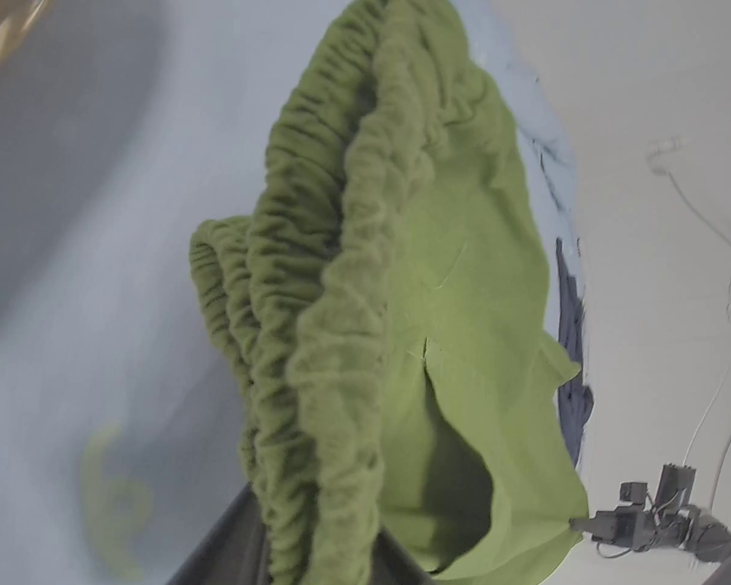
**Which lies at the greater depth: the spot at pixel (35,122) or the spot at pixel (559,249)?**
The spot at pixel (559,249)

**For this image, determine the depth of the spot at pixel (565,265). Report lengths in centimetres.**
73.3 cm

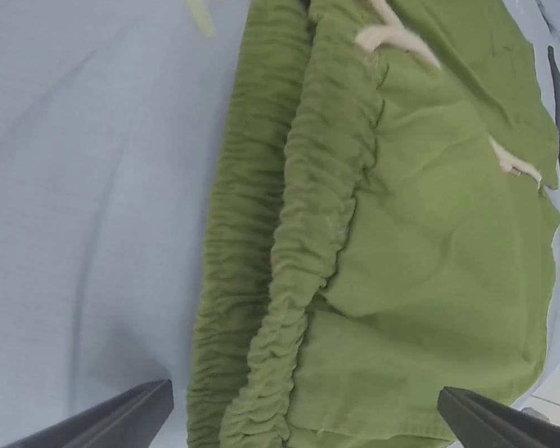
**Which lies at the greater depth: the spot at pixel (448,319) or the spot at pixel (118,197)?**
The spot at pixel (448,319)

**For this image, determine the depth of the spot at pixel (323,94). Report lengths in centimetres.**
8.7 cm

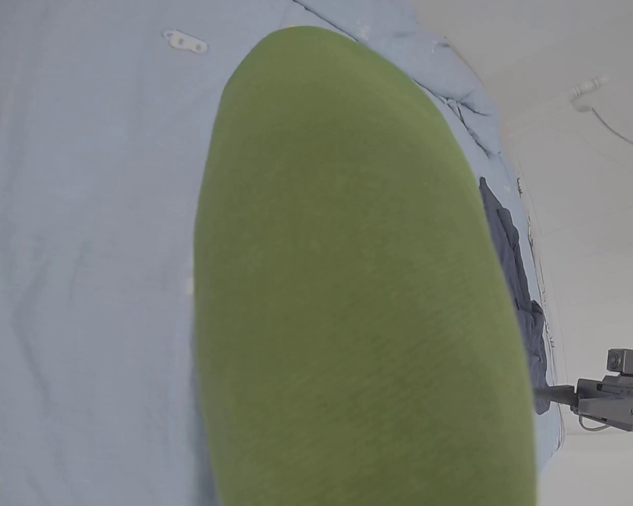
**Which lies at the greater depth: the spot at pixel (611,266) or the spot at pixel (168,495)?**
The spot at pixel (611,266)

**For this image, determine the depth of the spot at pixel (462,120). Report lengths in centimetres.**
69.9 cm

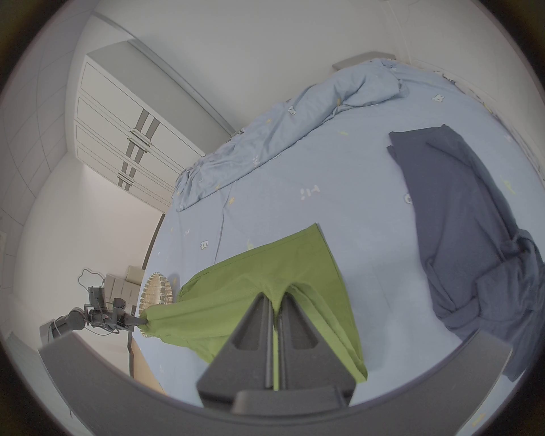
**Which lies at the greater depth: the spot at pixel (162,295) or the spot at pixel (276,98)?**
The spot at pixel (276,98)

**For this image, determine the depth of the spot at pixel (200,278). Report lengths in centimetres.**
40.6 cm

